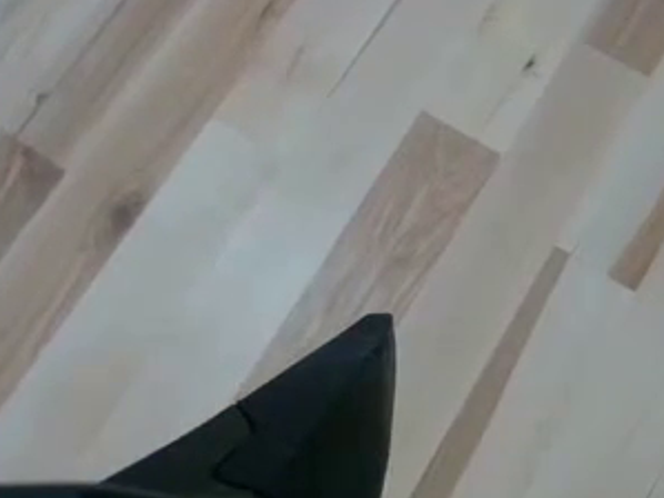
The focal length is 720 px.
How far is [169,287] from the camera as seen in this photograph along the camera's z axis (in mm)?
361

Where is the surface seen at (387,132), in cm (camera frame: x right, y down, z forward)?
(2.9, -5.8, 35.8)

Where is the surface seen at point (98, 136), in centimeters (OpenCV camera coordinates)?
(-11.3, -5.6, 38.2)

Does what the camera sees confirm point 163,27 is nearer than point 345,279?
No

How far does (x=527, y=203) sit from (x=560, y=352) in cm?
7.3

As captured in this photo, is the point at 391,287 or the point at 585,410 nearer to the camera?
the point at 585,410

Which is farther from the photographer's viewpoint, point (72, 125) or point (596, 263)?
point (72, 125)

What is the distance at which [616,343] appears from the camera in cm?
31.9

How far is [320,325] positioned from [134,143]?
131 mm

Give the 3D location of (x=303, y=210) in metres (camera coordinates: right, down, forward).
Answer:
(-0.012, -0.019, 0.358)

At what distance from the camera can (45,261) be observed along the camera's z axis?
0.374 metres

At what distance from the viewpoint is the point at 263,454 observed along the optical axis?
0.067 m

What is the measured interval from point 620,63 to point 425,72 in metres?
0.100

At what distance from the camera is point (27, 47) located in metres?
0.398

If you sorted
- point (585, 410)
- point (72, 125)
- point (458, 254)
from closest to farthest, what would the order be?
point (585, 410) < point (458, 254) < point (72, 125)

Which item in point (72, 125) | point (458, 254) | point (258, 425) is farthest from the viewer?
point (72, 125)

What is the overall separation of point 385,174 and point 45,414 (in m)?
0.189

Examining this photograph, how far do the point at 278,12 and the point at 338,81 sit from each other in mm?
51

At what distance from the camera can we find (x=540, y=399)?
0.320 m

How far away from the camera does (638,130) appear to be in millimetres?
336

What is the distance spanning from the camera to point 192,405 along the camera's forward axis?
0.348m

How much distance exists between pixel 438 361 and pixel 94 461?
6.30 inches

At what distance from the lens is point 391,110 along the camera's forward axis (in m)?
0.360
